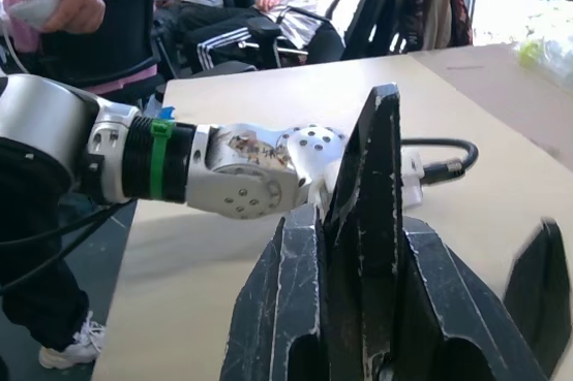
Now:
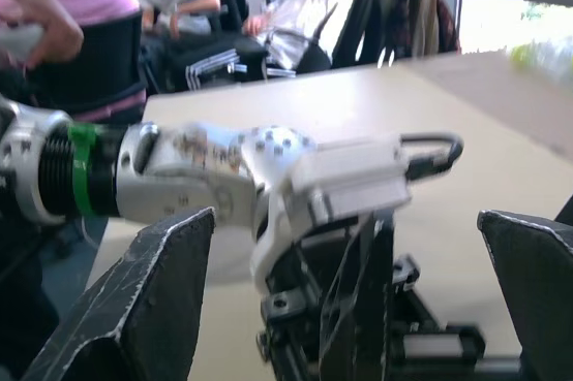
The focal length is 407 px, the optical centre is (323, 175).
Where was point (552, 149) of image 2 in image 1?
[550, 151]
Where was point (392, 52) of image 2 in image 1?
[404, 38]
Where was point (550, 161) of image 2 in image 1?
[547, 163]
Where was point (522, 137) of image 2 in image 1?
[523, 138]
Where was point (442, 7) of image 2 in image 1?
out of view
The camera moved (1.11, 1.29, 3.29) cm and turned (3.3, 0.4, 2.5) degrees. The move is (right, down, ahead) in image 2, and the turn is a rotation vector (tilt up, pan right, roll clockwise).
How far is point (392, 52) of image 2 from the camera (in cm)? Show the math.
In image 1: (404, 38)
Lens distortion: small
Without the rotation = (404, 38) rotated by (-3.3, -0.4, -2.5) degrees = (394, 61)
Parallax in y = 61 − 52 = 9 px, too small to triangulate
Estimated depth ≈ 92.7 cm
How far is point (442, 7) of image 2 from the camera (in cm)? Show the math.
In image 1: out of view, so can't triangulate
Estimated depth ≈ 91.3 cm
